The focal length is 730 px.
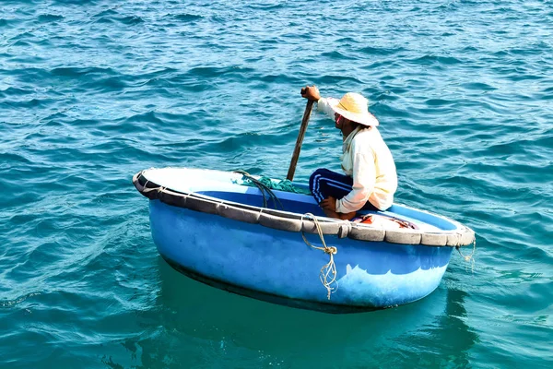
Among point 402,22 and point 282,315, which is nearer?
point 282,315

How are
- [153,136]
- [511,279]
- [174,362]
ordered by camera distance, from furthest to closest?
[153,136] → [511,279] → [174,362]

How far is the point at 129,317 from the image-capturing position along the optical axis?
5.59m

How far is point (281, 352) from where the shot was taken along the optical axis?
521cm

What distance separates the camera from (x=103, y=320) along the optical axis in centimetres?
553

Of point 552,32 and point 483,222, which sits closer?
point 483,222

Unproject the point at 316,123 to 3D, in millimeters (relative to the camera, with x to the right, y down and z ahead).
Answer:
(564, -862, 10234)

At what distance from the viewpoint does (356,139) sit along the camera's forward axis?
18.5 ft

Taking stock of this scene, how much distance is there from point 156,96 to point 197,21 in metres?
5.12

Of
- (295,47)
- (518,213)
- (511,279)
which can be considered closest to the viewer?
(511,279)

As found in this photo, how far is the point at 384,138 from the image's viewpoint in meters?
9.59

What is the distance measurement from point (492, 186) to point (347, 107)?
3.00 m

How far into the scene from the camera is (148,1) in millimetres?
17750

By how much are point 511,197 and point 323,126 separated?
3.10 m

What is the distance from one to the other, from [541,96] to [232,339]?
24.3 feet

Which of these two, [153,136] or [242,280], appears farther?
[153,136]

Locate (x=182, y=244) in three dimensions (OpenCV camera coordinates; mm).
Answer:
(-747, 470, 5754)

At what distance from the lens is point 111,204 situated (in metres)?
7.62

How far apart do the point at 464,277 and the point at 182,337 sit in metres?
2.56

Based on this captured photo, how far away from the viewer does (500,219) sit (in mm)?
7352

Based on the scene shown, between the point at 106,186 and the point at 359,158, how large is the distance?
139 inches

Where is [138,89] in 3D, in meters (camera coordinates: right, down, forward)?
(-2.18, -1.50, 11.52)

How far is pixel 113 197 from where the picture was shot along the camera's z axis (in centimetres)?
779
